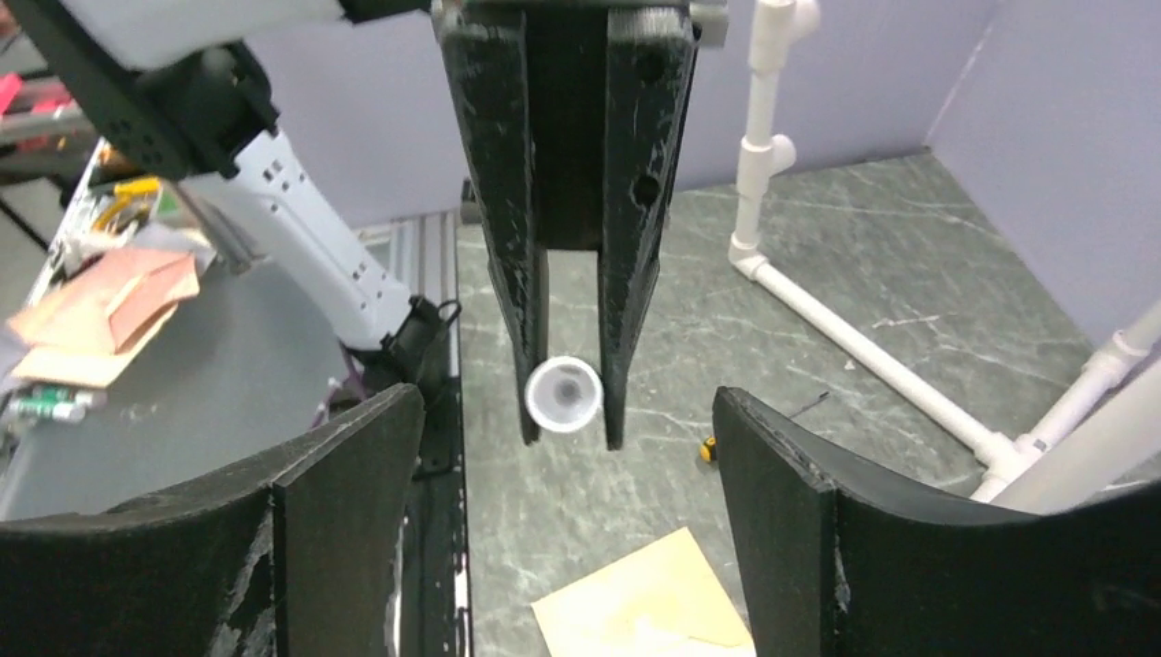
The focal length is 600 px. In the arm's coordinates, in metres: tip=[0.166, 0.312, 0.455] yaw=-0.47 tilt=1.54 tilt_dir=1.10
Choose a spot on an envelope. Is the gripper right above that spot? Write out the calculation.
Envelope: pixel (646, 608)
Going straight down, the gripper lands: below the image
Offset right in the image ≈ 0.024 m
Offset up in the image ≈ 0.050 m
Image right, in the arm's axes = (cos(yaw), sin(yaw)) = (cos(-0.47), sin(-0.47)) = (0.892, -0.453)
Image up, in the arm's axes = (-sin(yaw), cos(yaw)) = (0.453, 0.892)
Move = offset right × image right + offset up × image up = 0.024 × (0.892, -0.453) + 0.050 × (0.453, 0.892) = (0.044, 0.034) m
New position = tip + move = (0.166, 0.312) + (0.044, 0.034) = (0.210, 0.346) m
Length of the move = √(0.044² + 0.034²) = 0.056 m
Lined up (within 0.02 m)? 0.056 ≥ 0.02, so no
